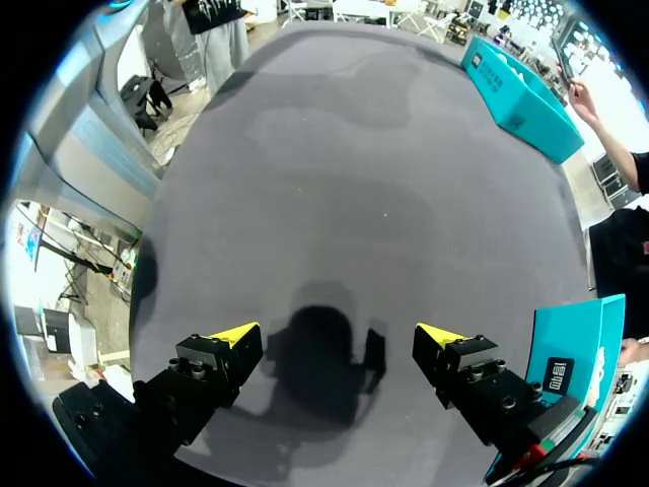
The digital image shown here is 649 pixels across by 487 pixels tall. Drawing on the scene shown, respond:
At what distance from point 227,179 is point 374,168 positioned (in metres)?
0.204

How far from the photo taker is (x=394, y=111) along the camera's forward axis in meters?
0.308

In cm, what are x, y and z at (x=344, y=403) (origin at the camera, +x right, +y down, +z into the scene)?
(0.7, 17.3, 19.6)

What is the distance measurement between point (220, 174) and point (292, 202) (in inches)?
4.92

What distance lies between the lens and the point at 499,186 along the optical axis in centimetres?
28.1

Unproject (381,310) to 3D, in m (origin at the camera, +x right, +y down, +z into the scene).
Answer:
(0.048, 0.067, 0.225)

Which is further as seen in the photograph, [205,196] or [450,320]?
[205,196]

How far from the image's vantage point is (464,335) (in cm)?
22.0

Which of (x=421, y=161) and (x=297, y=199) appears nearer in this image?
(x=297, y=199)

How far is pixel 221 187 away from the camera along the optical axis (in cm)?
25.5

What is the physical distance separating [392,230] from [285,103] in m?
0.285

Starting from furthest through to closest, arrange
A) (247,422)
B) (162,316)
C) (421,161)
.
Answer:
(421,161), (162,316), (247,422)

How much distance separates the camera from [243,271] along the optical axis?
8.99 inches

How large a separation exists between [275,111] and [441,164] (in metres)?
0.285

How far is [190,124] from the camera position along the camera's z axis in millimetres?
1245

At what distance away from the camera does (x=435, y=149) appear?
0.289m

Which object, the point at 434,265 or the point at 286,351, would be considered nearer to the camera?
the point at 286,351

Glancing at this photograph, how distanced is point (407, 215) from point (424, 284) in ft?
0.287

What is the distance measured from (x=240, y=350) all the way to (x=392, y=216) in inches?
8.73

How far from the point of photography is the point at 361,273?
23.4cm

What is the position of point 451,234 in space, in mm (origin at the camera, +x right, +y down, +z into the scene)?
(149, -19, 252)

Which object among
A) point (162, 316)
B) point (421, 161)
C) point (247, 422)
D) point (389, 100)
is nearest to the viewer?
point (247, 422)

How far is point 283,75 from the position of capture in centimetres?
33.0
